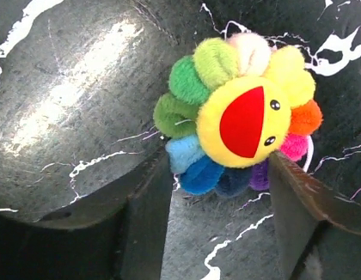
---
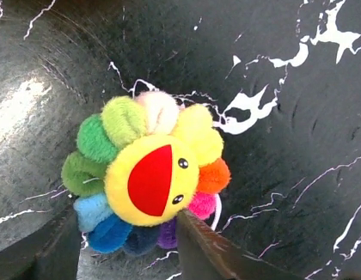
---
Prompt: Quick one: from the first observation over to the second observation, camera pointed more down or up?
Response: up

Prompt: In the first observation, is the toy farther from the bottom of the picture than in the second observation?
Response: yes

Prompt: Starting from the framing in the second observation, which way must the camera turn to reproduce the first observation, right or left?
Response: left

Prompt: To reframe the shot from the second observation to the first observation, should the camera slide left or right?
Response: left

